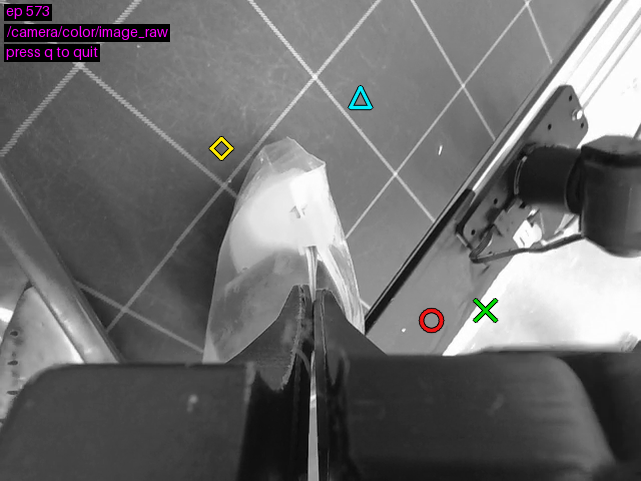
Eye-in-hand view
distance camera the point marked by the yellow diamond 27.1 cm
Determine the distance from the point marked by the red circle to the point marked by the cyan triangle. 23.5 cm
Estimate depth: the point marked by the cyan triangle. 30.9 cm
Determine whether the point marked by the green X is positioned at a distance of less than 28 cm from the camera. no
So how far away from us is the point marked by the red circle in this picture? 40.9 cm
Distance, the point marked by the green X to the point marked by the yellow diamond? 34.0 cm
